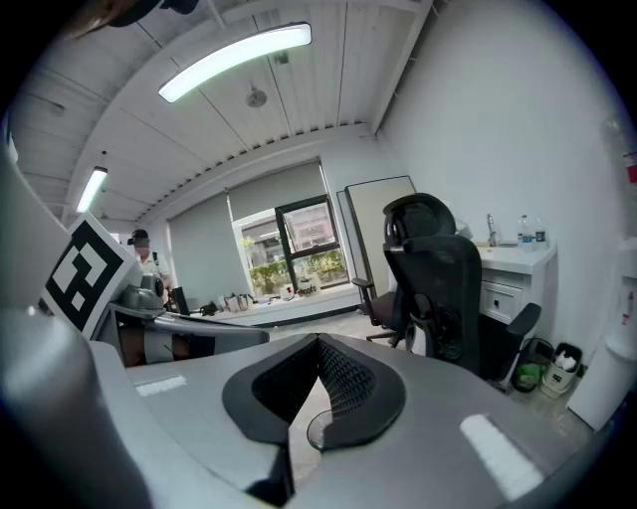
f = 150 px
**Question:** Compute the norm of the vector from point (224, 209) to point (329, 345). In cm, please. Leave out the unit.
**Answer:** 247.8

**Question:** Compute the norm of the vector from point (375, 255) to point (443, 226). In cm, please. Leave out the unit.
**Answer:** 128.6

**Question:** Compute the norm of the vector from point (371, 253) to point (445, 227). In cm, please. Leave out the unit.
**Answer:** 128.5

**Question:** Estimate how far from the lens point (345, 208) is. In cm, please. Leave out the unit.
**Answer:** 175.6

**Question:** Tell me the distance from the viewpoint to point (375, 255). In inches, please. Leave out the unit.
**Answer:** 63.0

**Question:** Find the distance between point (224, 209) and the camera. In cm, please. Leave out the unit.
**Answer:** 197.1

